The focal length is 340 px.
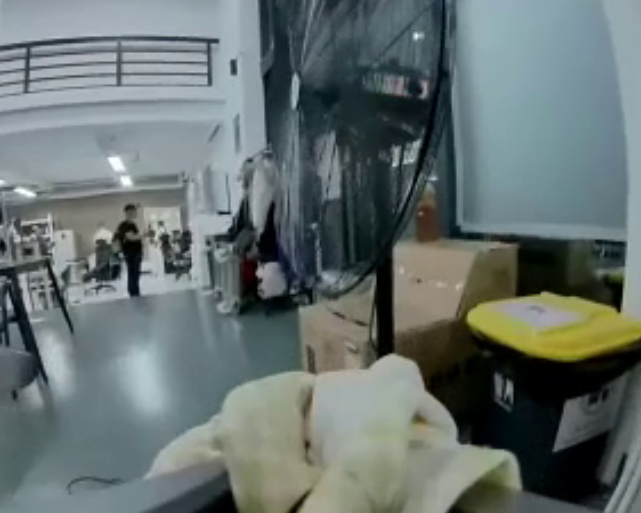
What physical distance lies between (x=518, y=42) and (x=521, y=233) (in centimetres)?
85.0

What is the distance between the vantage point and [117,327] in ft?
9.45

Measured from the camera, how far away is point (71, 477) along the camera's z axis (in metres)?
0.91

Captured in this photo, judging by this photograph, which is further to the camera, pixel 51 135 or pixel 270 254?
pixel 51 135

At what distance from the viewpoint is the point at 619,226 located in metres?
1.04

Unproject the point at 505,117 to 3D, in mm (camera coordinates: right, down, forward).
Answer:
(832, -642, 1433)

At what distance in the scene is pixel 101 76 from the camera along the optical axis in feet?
13.07

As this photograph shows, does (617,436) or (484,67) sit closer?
(617,436)

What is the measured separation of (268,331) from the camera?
262.5cm

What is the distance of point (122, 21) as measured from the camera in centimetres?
404.8

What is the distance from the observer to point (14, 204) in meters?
4.71

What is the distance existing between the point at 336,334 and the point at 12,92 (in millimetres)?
5522

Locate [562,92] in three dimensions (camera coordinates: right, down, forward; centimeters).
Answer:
(94.8, -66.6, 116.1)

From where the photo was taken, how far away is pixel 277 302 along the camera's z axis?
3384 millimetres

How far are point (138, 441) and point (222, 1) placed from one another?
5494 mm

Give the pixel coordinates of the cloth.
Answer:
[327,475]

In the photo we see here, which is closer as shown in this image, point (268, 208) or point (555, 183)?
point (555, 183)

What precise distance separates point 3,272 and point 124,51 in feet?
13.07
